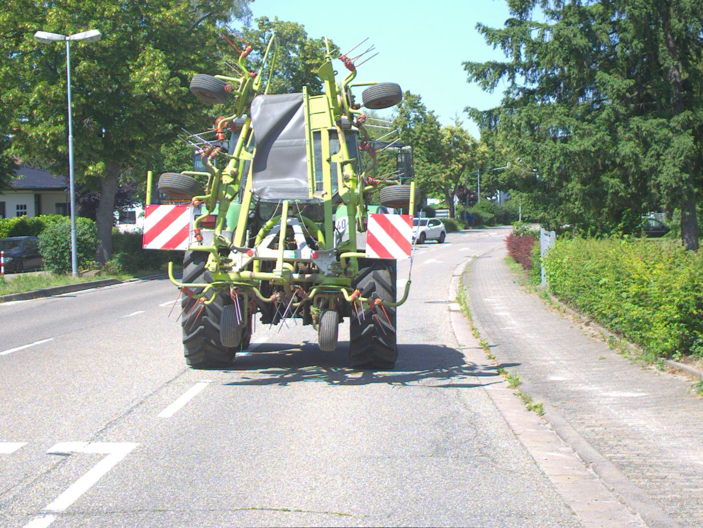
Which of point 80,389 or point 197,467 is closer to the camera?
point 197,467

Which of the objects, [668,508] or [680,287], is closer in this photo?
[668,508]

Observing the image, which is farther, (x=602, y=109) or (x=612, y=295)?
(x=602, y=109)

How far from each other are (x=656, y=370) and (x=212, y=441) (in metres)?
5.95

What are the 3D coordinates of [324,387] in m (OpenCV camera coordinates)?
(-0.26, 1.20, 14.72)

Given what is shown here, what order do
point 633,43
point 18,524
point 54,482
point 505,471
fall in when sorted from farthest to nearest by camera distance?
point 633,43 → point 505,471 → point 54,482 → point 18,524

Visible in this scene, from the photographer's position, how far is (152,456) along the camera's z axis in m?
10.4

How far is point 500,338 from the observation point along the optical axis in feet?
69.7

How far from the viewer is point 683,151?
3607cm

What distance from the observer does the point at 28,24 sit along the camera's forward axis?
40.8 metres

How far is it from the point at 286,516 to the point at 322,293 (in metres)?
6.11

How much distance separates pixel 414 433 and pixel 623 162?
25.6 m

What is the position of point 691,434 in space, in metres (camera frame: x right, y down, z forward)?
(2.55, 1.27, 11.30)

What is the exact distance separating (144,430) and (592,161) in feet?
82.8

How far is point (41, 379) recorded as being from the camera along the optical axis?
15.5m

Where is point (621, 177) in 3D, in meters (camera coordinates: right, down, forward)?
(6.98, -2.23, 38.91)

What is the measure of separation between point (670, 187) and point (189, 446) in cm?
3317

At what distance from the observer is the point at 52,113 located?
41.3 meters

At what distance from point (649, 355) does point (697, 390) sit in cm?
304

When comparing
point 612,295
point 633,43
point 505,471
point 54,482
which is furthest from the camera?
point 633,43

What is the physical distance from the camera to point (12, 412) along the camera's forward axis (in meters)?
12.7

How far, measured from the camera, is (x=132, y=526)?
786 centimetres

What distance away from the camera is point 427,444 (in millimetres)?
10930
